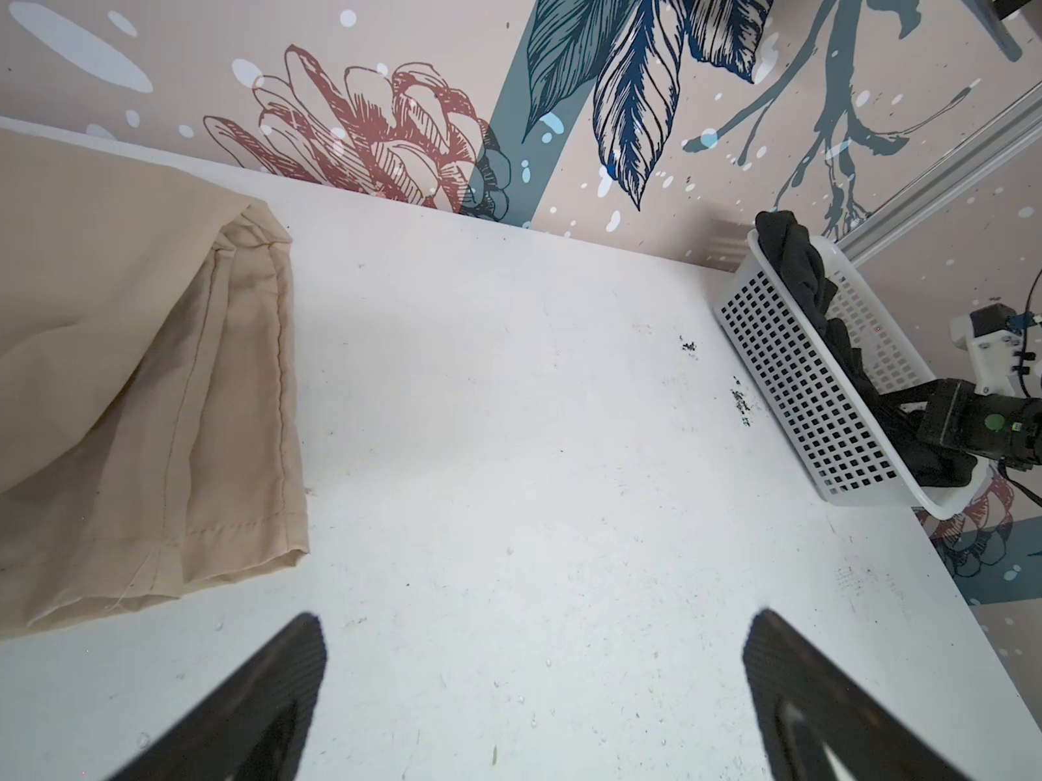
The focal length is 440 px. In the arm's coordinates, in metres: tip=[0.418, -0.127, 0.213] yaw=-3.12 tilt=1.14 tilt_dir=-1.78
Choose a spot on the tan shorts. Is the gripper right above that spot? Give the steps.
Tan shorts: at (80, 371)
Spot straight below the gripper: (359, 687)
Gap right in the image ≈ -0.162 m
Gap up in the image ≈ 0.114 m
Image right, in the arm's axes = (cos(yaw), sin(yaw)) = (cos(-3.12), sin(-3.12)) = (-1.000, -0.022)
Image up, in the arm's axes = (-sin(yaw), cos(yaw)) = (0.022, -1.000)
Move = gap right · image right + gap up · image up = -0.162 · (-1.000, -0.022) + 0.114 · (0.022, -1.000) = (0.165, -0.110) m
Target = tip + move = (0.418, -0.127) + (0.165, -0.110) = (0.583, -0.237) m
Length of the move = √(0.165² + (-0.110)²) = 0.198 m
Lined up (within 0.02 m)? 0.198 ≥ 0.02, so no
